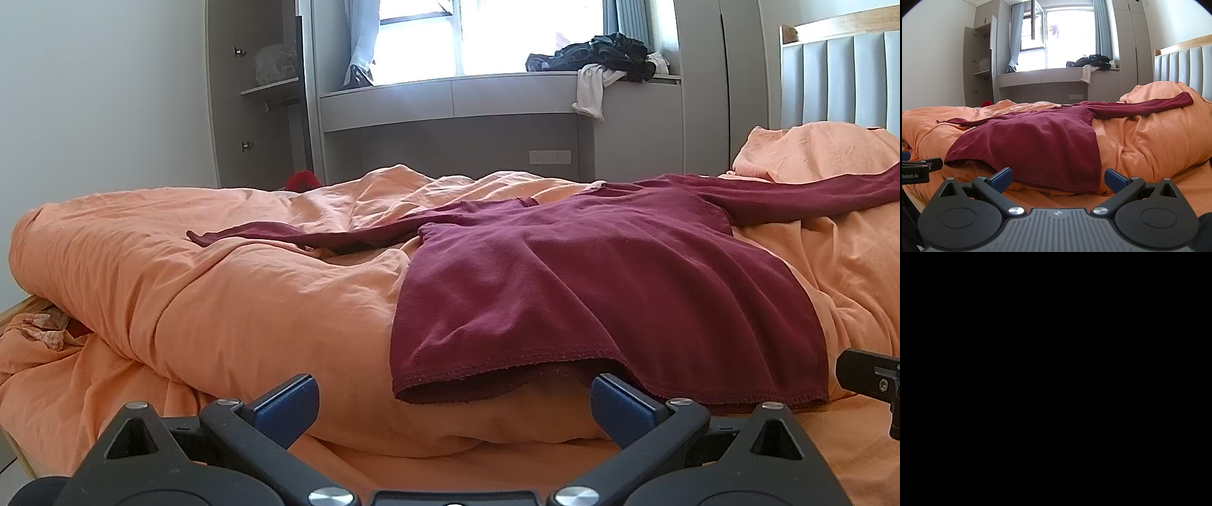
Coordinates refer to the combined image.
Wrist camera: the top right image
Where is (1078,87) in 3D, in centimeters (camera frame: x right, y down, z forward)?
(35.5, -82.1, 241.8)

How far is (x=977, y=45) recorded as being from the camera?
193.1 centimetres

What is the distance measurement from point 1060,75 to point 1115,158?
1836mm

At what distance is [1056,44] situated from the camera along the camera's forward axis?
2435 mm

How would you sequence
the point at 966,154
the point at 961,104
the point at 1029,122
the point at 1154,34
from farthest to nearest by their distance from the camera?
the point at 961,104 > the point at 1154,34 > the point at 1029,122 > the point at 966,154

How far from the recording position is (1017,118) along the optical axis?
16.29 inches

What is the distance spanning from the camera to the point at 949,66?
1.493 metres

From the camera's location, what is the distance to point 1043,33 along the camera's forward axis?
2228 mm

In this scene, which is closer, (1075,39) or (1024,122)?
(1024,122)

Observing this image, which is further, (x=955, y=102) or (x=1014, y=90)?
(x=1014, y=90)

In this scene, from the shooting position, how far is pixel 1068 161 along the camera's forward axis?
29.2 cm

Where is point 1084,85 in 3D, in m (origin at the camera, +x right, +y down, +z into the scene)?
(0.455, -0.848, 2.389)

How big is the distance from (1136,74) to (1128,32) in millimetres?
688

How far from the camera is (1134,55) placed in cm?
164.3

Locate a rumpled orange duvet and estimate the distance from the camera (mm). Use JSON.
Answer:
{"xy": [1144, 140], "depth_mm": 332}

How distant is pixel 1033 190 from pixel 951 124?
489mm

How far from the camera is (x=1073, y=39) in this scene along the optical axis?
7.725ft

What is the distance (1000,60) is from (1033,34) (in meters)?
0.680
